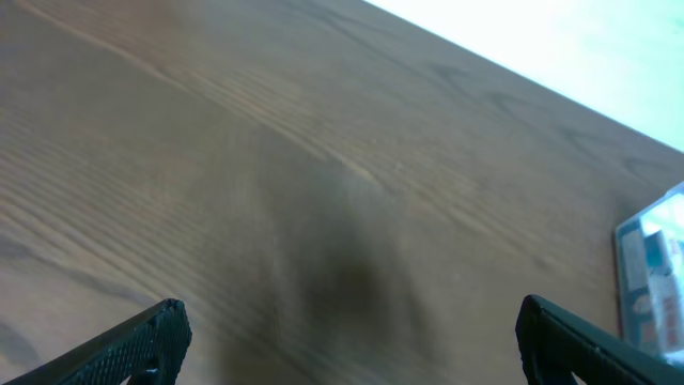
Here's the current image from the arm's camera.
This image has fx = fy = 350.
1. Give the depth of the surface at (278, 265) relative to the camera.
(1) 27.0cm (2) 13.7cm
1
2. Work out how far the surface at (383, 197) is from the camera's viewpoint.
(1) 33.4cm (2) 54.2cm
1
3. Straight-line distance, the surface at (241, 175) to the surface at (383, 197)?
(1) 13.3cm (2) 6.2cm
1
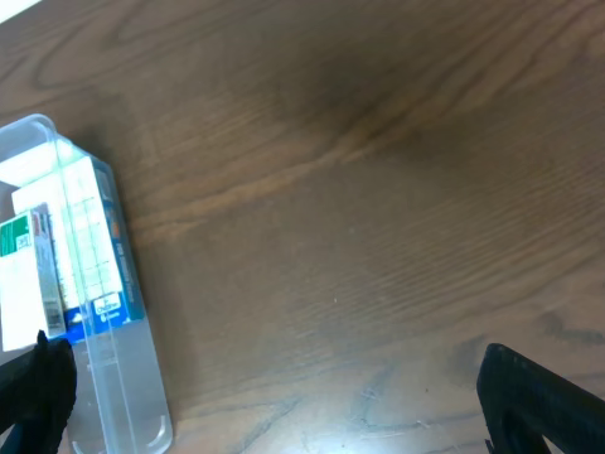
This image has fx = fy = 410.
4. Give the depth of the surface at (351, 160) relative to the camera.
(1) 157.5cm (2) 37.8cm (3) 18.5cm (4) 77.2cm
2
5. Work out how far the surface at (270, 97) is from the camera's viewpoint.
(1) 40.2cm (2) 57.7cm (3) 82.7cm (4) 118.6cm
1
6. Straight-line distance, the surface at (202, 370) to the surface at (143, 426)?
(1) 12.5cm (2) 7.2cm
2
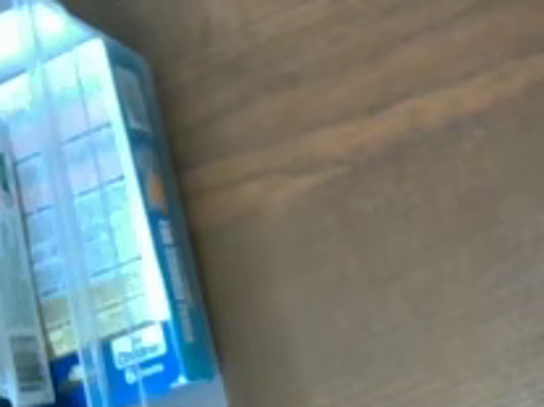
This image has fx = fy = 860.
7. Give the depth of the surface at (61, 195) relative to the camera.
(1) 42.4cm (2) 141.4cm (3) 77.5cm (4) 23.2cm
1
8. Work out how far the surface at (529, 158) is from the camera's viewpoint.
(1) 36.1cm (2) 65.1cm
1
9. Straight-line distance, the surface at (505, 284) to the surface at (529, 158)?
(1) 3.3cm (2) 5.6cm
2
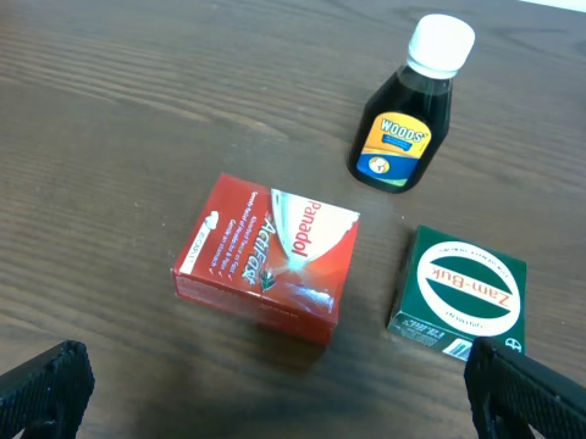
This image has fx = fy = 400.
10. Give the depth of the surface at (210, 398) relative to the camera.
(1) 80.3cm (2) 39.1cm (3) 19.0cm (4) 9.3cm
3
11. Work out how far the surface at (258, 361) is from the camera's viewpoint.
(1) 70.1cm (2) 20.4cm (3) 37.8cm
2
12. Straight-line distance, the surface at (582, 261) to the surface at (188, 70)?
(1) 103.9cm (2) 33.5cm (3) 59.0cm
2
